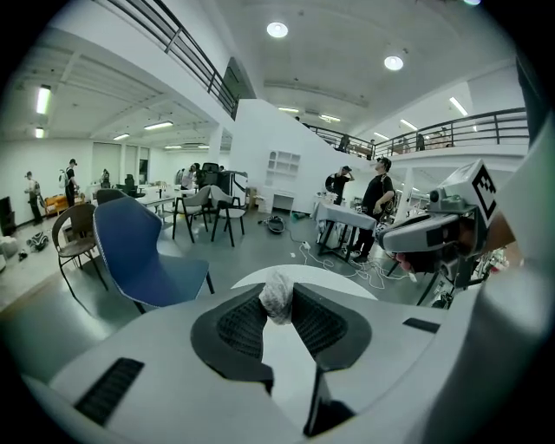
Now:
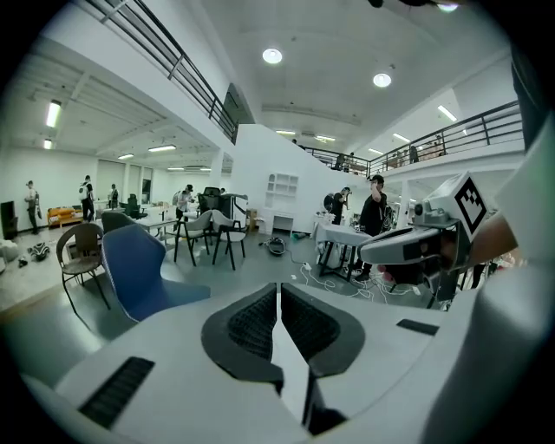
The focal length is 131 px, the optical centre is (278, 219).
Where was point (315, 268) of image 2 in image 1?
[314, 247]
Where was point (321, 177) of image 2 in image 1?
[324, 157]
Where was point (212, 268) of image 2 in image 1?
[210, 245]
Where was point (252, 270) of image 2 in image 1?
[252, 247]
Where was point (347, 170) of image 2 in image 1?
[351, 152]
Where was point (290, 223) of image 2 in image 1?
[291, 202]
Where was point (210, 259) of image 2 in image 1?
[209, 236]
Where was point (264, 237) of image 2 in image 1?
[264, 215]
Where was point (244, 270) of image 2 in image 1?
[243, 248]
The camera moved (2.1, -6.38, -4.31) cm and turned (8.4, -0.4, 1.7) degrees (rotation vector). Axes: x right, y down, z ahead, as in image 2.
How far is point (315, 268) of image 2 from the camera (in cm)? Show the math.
In image 1: (314, 247)
Lens distortion: small
With the camera's turn undone = (314, 247) rotated by (-8.4, 0.4, -1.7) degrees = (318, 267)
Shift in x = 318 - 315 = 3 px, too small to triangulate
Estimated depth: about 236.8 cm
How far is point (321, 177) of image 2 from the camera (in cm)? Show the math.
In image 1: (324, 157)
Lens distortion: too large to triangulate
Estimated depth: about 456.2 cm
